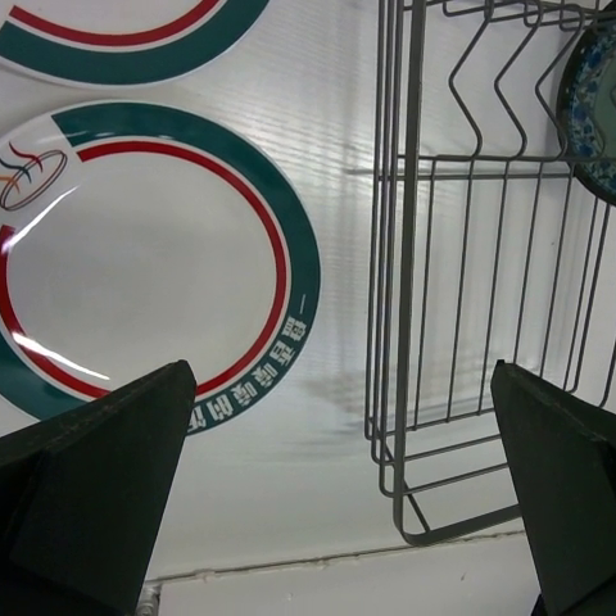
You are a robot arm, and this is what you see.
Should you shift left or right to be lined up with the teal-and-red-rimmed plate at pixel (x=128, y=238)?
Left.
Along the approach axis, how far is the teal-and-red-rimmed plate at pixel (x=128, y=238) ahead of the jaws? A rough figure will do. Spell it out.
Fourteen centimetres.
